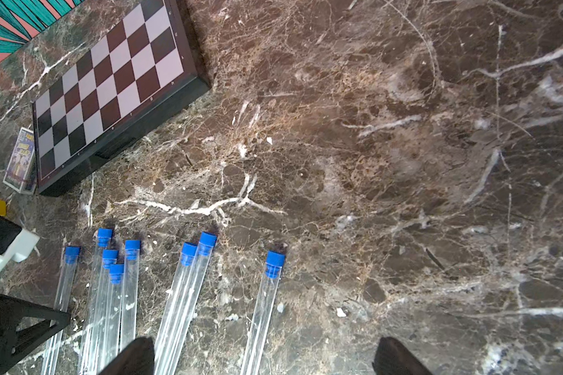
[request] find the forward offset of the chessboard seen at (x=138, y=78) from the fingertips along the tool axis
A. 28 cm
B. 44 cm
[reply] A. 28 cm
[request] To center the chessboard seen at (x=138, y=78) on the gripper's axis, what sideways and vertical motion is required?
A. left by 15 cm, then down by 6 cm
B. left by 15 cm, then up by 6 cm
C. right by 15 cm, then down by 6 cm
D. right by 15 cm, then up by 6 cm
[reply] B. left by 15 cm, then up by 6 cm
[request] Does reaching the blue stopper seen at (x=276, y=259) mean moving the hand left or right?
A. right
B. left
[reply] A. right
[request] you're the gripper. is the tube seen at (x=265, y=299) less than 30 cm from your fingertips?
A. No
B. Yes
[reply] B. Yes
[request] Project the fingertip-to-blue stopper seen at (x=276, y=259) vector onto the approach axis: how long is it?
A. 27 cm
B. 13 cm
C. 128 cm
D. 59 cm
[reply] B. 13 cm
